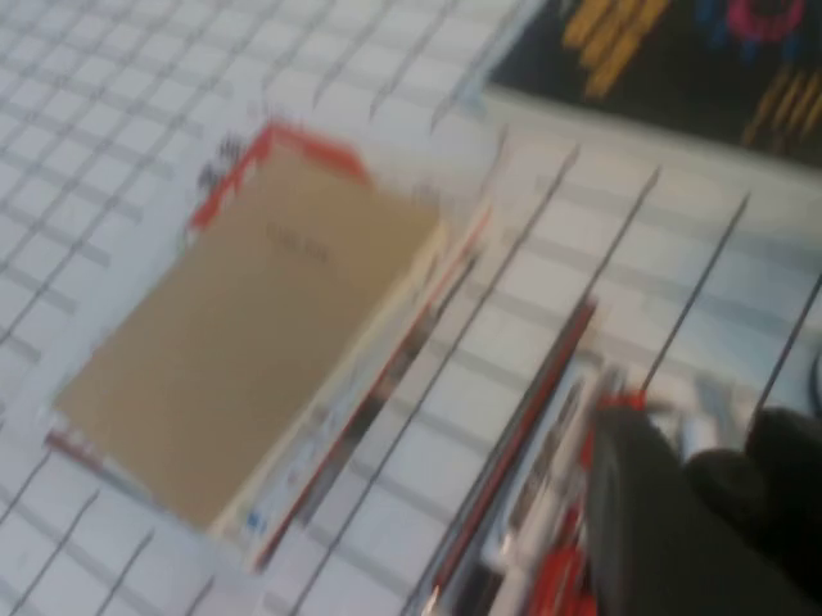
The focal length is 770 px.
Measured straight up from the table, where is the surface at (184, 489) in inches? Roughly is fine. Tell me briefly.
The surface at (184, 489) is 1 in above the table.

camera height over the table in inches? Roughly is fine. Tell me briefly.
The lens's height over the table is 14 in.

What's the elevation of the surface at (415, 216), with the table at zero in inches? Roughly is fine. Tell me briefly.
Relative to the table, the height of the surface at (415, 216) is 1 in.

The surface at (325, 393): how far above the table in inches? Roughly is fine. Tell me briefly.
Measured up from the table, the surface at (325, 393) is at 1 in.

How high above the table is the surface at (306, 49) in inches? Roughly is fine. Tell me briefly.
Relative to the table, the height of the surface at (306, 49) is 0 in.

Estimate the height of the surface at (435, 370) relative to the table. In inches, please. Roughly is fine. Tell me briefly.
Measured up from the table, the surface at (435, 370) is at 0 in.

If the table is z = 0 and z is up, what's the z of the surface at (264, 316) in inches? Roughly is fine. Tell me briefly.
Measured up from the table, the surface at (264, 316) is at 1 in.

